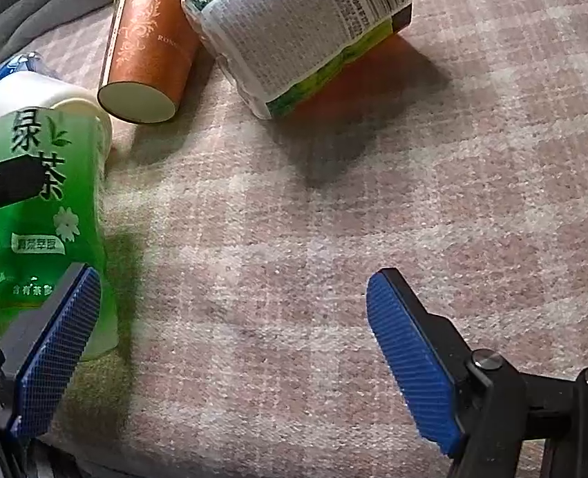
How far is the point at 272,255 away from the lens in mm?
196

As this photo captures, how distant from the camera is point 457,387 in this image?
7.5 centimetres

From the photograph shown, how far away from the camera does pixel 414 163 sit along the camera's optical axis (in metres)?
0.189

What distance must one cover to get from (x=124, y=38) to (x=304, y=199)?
15.1cm

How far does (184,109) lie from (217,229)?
0.328 ft

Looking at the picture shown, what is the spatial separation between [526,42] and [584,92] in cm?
4.5

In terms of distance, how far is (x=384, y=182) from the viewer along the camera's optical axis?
0.623ft

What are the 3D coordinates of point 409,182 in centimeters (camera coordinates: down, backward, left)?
(-2.4, -18.6, -5.2)

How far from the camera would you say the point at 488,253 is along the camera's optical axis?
0.161m

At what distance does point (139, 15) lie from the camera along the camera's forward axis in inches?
8.94

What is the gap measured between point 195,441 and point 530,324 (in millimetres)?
145

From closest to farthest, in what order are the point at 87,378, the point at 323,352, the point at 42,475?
the point at 323,352 < the point at 87,378 < the point at 42,475

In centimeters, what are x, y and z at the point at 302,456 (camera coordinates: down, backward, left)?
(8.8, -15.6, -0.6)

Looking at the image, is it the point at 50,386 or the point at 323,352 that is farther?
the point at 323,352

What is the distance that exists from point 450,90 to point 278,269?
12.2 centimetres

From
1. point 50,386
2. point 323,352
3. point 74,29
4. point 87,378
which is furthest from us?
point 74,29

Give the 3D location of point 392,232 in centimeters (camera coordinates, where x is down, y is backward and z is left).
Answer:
(-0.2, -18.0, -4.2)

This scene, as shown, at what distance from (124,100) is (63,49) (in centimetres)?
23.8

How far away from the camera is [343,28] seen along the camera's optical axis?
0.582 feet

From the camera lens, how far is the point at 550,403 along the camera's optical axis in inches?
2.75

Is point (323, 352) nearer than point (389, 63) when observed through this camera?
Yes

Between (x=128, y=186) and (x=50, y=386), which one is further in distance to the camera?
(x=128, y=186)

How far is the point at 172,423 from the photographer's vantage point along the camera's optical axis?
0.179 meters
